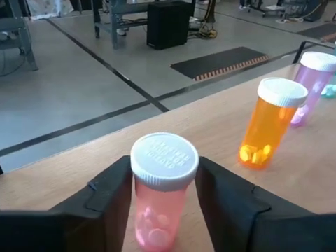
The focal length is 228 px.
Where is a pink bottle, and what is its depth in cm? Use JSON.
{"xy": [162, 189], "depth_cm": 8.8}
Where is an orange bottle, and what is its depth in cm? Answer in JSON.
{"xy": [269, 124], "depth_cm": 14.3}
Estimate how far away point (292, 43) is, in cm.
341.8
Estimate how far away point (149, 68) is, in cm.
260.1
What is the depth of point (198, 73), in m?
2.55
